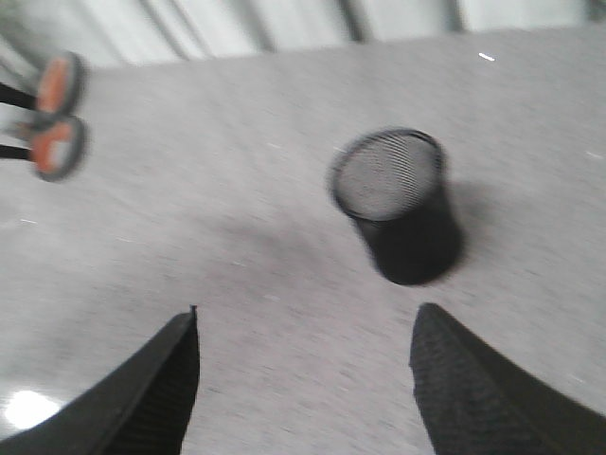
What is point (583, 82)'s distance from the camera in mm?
452

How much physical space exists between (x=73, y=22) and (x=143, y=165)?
0.42 m

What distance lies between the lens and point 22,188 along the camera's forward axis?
0.77 metres

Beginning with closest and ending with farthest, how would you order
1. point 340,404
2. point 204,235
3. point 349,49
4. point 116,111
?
1. point 340,404
2. point 204,235
3. point 349,49
4. point 116,111

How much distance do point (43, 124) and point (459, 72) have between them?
0.43 m

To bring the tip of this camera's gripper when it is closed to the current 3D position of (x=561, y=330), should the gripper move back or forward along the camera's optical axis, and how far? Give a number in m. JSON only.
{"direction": "forward", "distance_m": 0.203}

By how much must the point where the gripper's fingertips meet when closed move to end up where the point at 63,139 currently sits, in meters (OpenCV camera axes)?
(-0.156, -0.081, 0.181)

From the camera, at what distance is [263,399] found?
0.37 m

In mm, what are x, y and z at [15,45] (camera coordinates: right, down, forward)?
(-644, -382, 1034)

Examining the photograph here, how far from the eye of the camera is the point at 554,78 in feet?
1.55

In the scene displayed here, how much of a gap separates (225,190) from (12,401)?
314 mm

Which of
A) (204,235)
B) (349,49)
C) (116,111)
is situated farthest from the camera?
(116,111)

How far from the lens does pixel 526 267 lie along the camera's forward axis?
1.175 feet

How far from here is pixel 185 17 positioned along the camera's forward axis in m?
0.77

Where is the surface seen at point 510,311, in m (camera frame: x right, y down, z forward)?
(0.149, 0.068, 0.342)

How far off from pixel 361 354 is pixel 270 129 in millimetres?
343

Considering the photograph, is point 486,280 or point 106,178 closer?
point 486,280

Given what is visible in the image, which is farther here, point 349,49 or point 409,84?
point 349,49

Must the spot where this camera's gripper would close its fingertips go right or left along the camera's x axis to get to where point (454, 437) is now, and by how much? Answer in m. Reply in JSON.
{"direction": "right", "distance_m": 0.028}

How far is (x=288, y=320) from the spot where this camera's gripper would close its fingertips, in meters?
0.30

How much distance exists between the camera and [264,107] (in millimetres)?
646

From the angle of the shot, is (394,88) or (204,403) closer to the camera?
(204,403)

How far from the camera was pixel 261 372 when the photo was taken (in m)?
0.39

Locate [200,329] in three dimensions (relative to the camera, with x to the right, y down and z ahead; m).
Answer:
(-0.101, 0.106, 0.442)

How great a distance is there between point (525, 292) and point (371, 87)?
0.33 meters

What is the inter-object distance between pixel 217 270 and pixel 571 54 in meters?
0.43

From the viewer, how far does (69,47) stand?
37.96 inches
